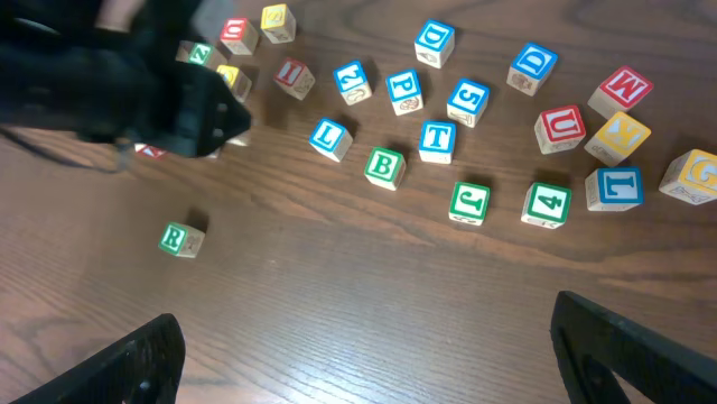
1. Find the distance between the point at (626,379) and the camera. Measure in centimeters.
The camera is 7.0 cm from the point at (626,379).
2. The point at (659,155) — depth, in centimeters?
I'd say 31.4 cm.
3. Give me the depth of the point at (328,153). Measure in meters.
Roughly 0.365 m from the viewpoint.
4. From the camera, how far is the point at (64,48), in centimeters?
Its depth is about 19.2 cm.
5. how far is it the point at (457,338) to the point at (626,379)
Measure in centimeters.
Around 27.1 cm.
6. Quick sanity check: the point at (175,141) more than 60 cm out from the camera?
no
